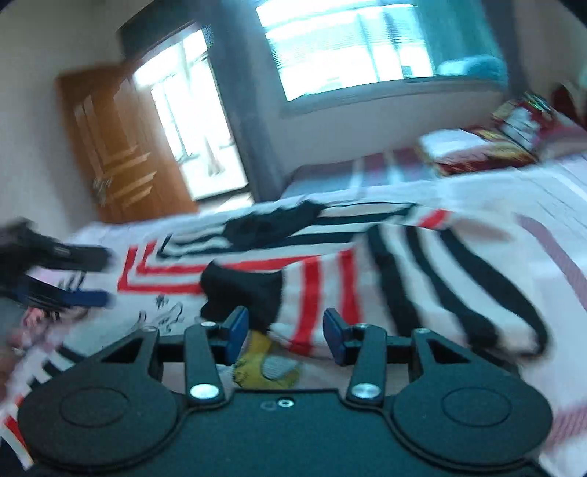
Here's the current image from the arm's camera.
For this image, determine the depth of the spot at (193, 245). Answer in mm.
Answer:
423
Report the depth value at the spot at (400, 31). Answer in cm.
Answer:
130.8
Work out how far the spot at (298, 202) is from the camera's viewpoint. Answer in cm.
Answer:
45.3
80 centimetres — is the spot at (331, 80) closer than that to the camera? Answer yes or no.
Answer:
no
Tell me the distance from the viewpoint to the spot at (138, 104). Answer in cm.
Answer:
186.9
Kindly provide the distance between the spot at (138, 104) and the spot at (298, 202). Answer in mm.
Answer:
2293
